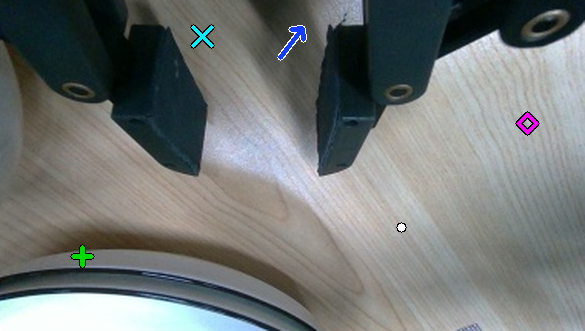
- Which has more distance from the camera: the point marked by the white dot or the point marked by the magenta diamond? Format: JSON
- {"answer": "point marked by the white dot"}
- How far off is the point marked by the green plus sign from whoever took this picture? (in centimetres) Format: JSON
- {"answer_cm": 10.7}
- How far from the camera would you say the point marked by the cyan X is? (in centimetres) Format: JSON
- {"answer_cm": 9.8}
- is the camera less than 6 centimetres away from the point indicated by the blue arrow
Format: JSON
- {"answer": false}
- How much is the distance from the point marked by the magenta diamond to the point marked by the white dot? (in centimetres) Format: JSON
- {"answer_cm": 6.0}
